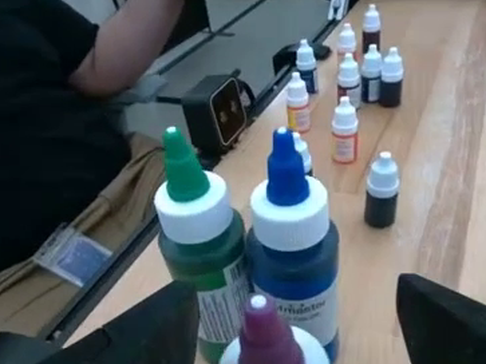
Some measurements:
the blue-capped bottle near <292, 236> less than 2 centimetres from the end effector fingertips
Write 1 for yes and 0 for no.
0
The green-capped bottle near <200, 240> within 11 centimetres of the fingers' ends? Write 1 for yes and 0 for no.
1
